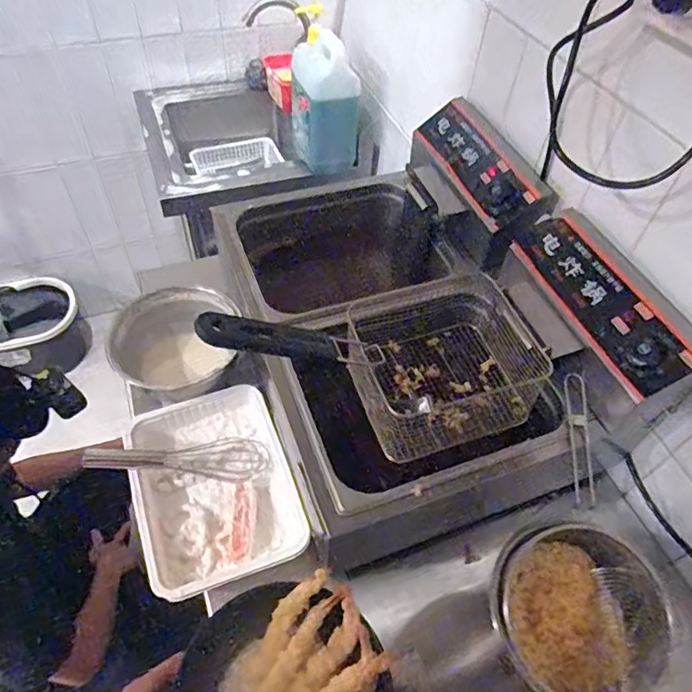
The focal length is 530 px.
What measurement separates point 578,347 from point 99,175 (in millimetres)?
1786

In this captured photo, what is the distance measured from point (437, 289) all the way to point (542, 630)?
0.445m

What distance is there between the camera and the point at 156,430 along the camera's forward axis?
798 millimetres

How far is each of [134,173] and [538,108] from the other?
1.505 meters

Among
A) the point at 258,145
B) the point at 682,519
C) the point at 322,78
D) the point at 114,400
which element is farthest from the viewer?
the point at 114,400

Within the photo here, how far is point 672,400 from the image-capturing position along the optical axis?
641 millimetres

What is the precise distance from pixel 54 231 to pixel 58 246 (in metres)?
0.056

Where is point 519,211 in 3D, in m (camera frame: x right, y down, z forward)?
(0.241, -0.188, 0.745)

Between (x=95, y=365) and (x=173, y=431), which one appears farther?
(x=95, y=365)

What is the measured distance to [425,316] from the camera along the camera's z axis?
0.756m

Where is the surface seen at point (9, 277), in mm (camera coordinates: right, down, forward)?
(-1262, -258, 2002)

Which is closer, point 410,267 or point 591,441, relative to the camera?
point 591,441

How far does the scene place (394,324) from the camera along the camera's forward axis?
75.2cm

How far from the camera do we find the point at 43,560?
0.983m

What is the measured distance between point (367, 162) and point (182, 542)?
3.000 feet

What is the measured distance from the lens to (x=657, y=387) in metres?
0.590

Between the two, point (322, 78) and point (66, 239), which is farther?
point (66, 239)

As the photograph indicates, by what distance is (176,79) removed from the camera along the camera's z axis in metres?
1.552

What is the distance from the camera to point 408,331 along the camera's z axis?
0.748m

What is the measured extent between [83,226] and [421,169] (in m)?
1.617

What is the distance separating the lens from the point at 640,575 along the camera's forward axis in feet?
2.021

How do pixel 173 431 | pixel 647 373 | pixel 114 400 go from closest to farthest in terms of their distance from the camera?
1. pixel 647 373
2. pixel 173 431
3. pixel 114 400

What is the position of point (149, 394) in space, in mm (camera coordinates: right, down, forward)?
(-312, 76, 848)
